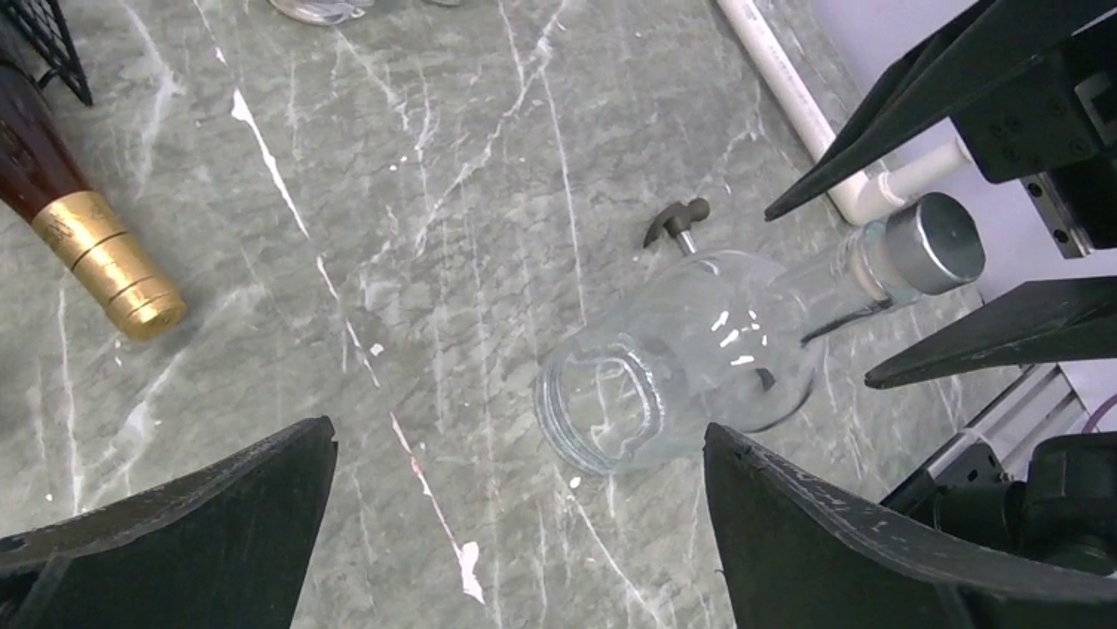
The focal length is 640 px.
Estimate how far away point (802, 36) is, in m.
0.653
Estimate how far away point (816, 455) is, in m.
0.486
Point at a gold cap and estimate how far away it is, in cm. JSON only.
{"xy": [79, 226], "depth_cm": 26.9}
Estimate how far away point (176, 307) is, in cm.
28.4
